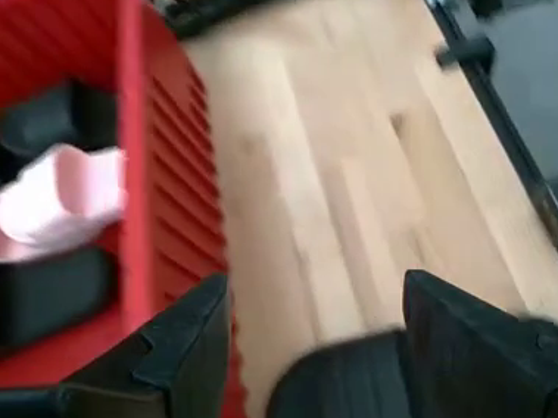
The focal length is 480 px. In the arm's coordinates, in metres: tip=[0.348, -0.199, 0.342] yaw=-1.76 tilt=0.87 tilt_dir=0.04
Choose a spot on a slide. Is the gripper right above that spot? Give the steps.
Slide: pixel (352, 398)
Where the gripper would land: (389, 403)
Offset right in the image ≈ -0.027 m
Offset up in the image ≈ 0.005 m
Image right, in the arm's axes = (cos(yaw), sin(yaw)) = (cos(-1.76), sin(-1.76)) = (-0.188, -0.982)
Image up, in the arm's axes = (-sin(yaw), cos(yaw)) = (0.982, -0.188)
Move = offset right × image right + offset up × image up = -0.027 × (-0.188, -0.982) + 0.005 × (0.982, -0.188) = (0.010, 0.026) m
Target = tip + move = (0.348, -0.199) + (0.010, 0.026) = (0.358, -0.173) m
Distance to move = √(0.010² + 0.026²) = 0.028 m
Lined up (within 0.02 m)? 0.028 ≥ 0.02, so no
